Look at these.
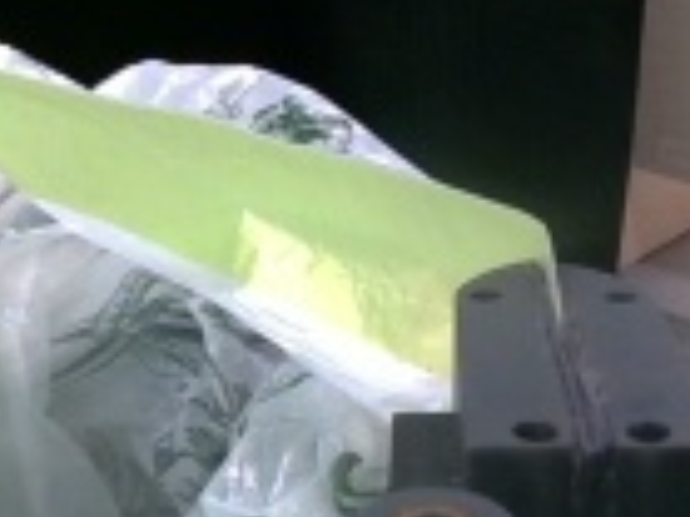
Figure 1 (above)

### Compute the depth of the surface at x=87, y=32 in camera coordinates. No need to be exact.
Around 1.5 meters

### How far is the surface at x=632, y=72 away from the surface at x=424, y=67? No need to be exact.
Around 0.4 meters

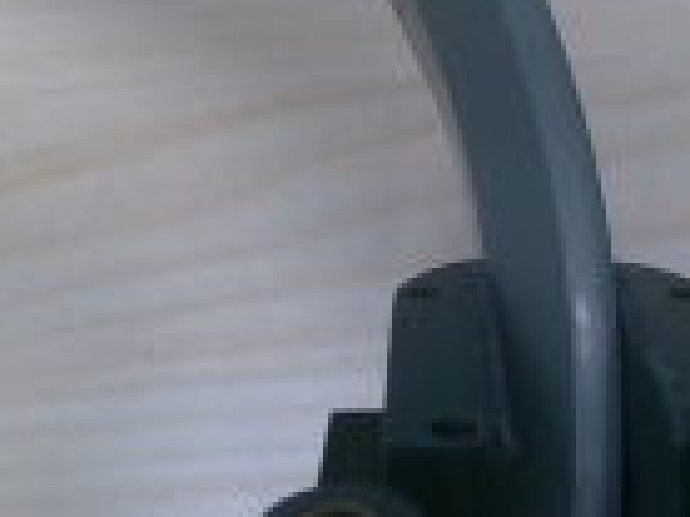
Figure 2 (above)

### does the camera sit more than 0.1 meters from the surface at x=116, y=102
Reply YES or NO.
YES

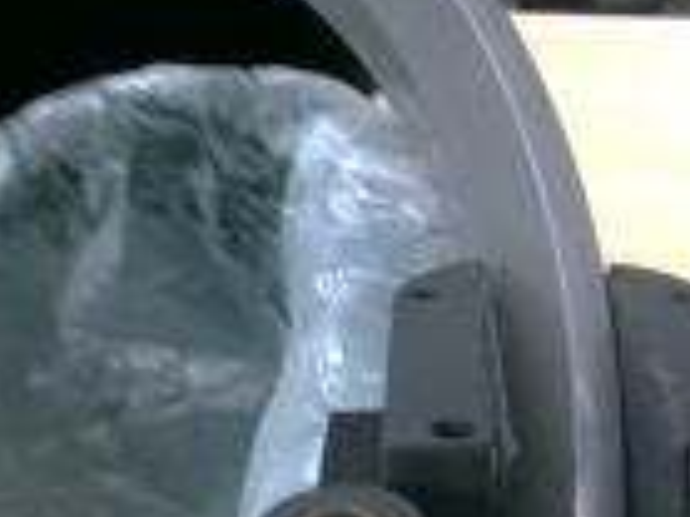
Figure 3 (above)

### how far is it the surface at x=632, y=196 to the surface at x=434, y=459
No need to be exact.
Around 0.5 meters

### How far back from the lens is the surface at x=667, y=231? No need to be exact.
Around 0.5 meters

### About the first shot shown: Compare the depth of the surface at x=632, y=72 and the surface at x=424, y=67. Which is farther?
The surface at x=424, y=67

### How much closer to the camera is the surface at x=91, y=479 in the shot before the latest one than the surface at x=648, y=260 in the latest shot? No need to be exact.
0.3 meters

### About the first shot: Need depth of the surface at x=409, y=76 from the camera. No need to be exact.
Around 1.8 meters

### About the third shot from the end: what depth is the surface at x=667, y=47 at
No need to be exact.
Around 1.8 meters

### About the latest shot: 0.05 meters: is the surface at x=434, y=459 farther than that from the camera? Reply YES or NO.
YES

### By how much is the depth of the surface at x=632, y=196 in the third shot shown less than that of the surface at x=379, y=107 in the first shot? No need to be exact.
1.4 meters

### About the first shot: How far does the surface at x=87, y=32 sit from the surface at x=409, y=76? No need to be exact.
Around 0.5 meters

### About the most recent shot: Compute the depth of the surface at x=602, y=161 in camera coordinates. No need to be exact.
Around 0.6 meters

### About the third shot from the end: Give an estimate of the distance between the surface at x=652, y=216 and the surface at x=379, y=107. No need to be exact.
Around 0.6 meters

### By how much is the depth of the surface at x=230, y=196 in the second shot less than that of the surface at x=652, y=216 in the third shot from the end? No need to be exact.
1.9 meters

